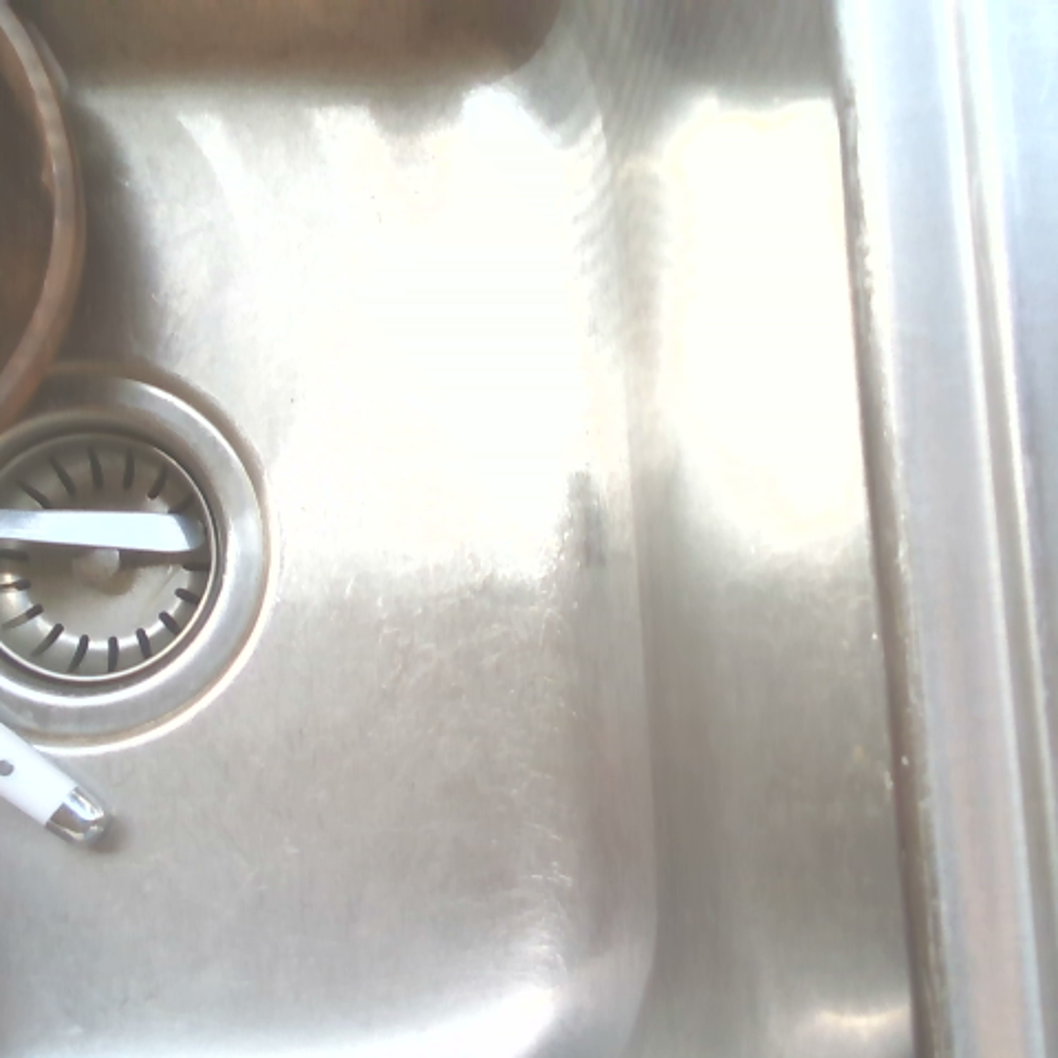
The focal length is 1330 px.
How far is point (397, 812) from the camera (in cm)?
39.5
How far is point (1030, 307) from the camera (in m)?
0.191
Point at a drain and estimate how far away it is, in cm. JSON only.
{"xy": [102, 616], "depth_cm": 41.7}
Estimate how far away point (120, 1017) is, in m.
0.392
